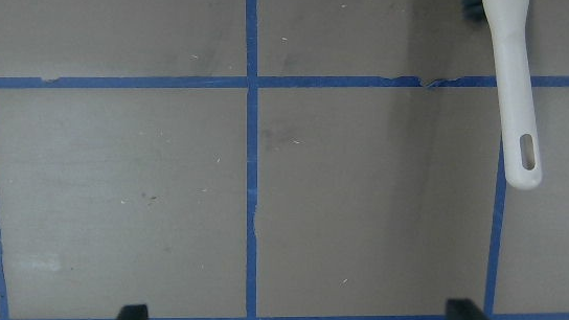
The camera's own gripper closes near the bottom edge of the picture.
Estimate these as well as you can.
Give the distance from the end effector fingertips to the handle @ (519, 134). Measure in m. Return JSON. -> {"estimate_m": 0.288}
